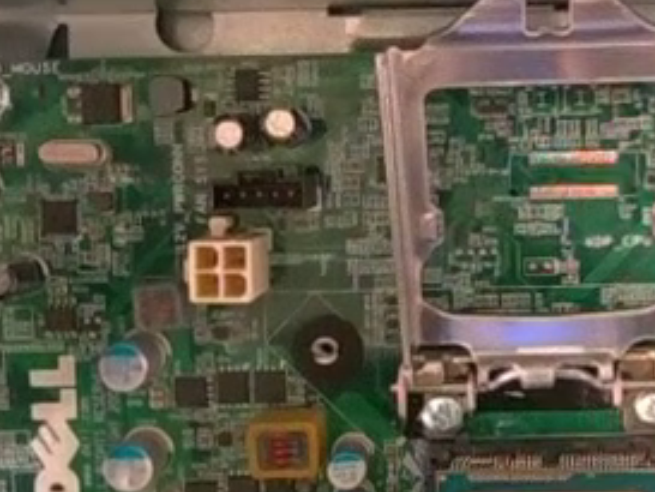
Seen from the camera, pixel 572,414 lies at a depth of 160 millimeters.
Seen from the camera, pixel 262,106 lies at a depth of 163 millimeters.
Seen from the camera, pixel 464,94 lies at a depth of 157 millimeters.
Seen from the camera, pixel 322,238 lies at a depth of 164 millimeters.
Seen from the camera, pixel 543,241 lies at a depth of 158 millimeters.
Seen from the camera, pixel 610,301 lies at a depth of 157 millimeters.
